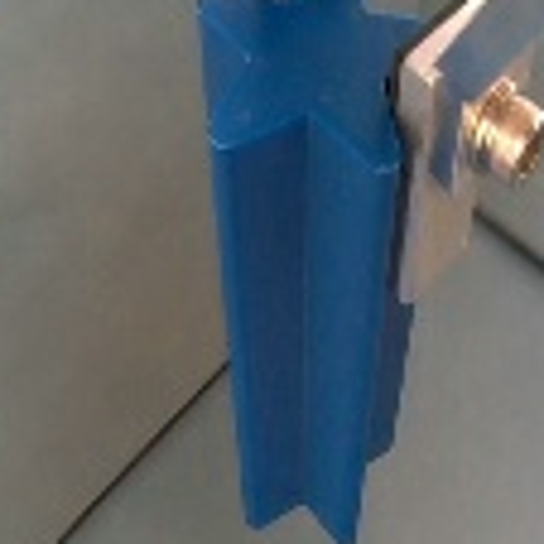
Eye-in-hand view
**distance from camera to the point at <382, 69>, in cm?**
13.2 centimeters

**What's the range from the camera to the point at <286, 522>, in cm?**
40.1 centimeters

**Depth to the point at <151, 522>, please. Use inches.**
16.0 inches

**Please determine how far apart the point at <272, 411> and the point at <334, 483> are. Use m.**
0.022 meters

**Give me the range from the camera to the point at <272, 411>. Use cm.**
17.1 centimeters

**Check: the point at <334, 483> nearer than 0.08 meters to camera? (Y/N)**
N

